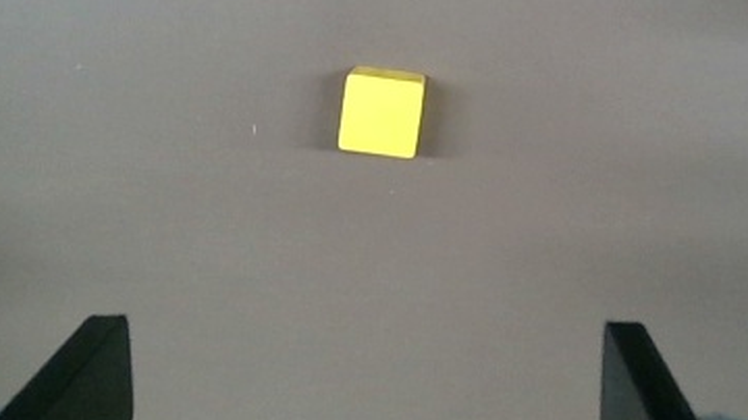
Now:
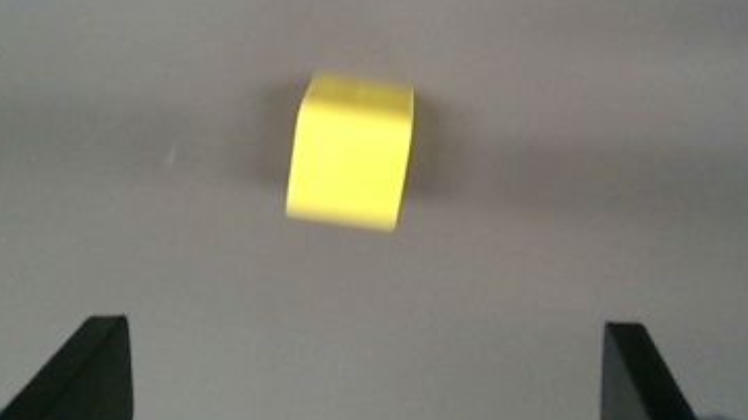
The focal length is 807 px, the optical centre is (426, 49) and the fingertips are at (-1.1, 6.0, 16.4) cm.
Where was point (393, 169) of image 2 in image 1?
[410, 116]
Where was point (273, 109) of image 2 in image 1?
[324, 89]
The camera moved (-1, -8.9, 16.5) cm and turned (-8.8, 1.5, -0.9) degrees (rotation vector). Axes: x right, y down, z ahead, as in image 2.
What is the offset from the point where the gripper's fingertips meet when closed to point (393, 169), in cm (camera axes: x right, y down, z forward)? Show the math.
Same point in image 1: (410, 116)
Lens distortion: small
Corrected for the turn = (410, 116) rotated by (8.8, -1.5, 0.9) degrees = (389, -9)
Disparity in y = -9 - 169 = -178 px
Pixels from centre = -9 - 49 = -58 px
Depth = (focal length * move down - pixels from centre * move ahead) / disparity = (807 * (-8.9) - (-58) * 16.5) / (-178) = (-7182.3 - (-957)) / (-178) = -6225.3 / (-178) = 35.0 cm
Right of the camera = (x - centre x) * depth / focal length = (393 - 426) * 35.0 / 807 = -1.4 cm
Down from the camera = (y - centre y) * depth / focal length = (169 - 49) * 35.0 / 807 = 5.2 cm
From the fingertips = (right, down, depth) - fingertips = (-1.4, 5.2, 35.0) - (-1.1, 6.0, 16.4) = (-0.3, -0.8, 18.6) cm
Between the fingers? no
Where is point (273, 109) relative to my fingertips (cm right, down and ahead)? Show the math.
Same point in image 1: (324, 89)
Lens distortion: small
Corrected for the turn = (324, 89) rotated by (8.8, -1.5, 0.9) degrees = (302, -37)
Disparity in y = -37 - 109 = -146 px
Pixels from centre = -37 - 49 = -86 px
Depth = (focal length * move down - pixels from centre * move ahead) / disparity = (807 * (-8.9) - (-86) * 16.5) / (-146) = (-7182.3 - (-1419)) / (-146) = -5763.3 / (-146) = 39.5 cm
Right of the camera = (x - centre x) * depth / focal length = (273 - 426) * 39.5 / 807 = -7.5 cm
Down from the camera = (y - centre y) * depth / focal length = (109 - 49) * 39.5 / 807 = 2.9 cm
From the fingertips = (right, down, depth) - fingertips = (-7.5, 2.9, 39.5) - (-1.1, 6.0, 16.4) = (-6.4, -3.1, 23.1) cm
Between the fingers? no
